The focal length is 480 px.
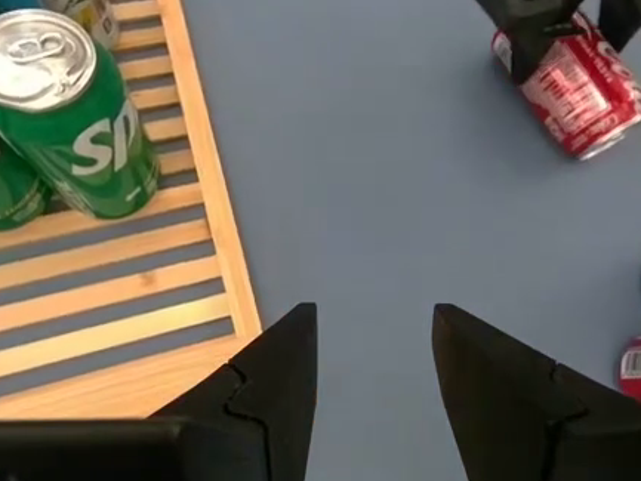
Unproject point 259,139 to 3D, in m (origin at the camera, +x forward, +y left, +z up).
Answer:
(0.358, 0.045, 0.075)

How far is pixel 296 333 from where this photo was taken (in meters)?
0.087

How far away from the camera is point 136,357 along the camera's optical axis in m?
0.301

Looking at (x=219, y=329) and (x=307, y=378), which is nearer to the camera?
(x=307, y=378)

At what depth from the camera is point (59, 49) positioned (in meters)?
0.215

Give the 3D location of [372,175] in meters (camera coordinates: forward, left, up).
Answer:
(0.359, -0.039, 0.049)

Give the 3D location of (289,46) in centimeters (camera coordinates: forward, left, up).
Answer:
(38.6, 2.5, 15.7)

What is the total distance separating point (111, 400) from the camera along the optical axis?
29.0cm

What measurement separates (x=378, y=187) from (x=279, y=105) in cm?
9.9

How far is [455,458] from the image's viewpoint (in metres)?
0.304

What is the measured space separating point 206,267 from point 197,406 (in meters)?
0.265

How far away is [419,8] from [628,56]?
194mm

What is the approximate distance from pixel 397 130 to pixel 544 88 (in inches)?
4.36

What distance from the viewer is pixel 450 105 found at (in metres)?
0.386

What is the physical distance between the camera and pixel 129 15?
37.0 cm

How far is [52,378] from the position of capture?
0.957 ft

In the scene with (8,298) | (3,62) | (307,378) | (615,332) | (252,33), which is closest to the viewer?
(307,378)

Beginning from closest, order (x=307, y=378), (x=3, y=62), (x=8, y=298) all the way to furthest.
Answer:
(x=307, y=378) < (x=3, y=62) < (x=8, y=298)

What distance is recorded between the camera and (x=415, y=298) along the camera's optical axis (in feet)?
1.094

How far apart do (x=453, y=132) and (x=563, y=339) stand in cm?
17.5

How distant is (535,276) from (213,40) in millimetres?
306

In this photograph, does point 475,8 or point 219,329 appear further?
point 475,8

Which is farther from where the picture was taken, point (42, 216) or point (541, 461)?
point (42, 216)
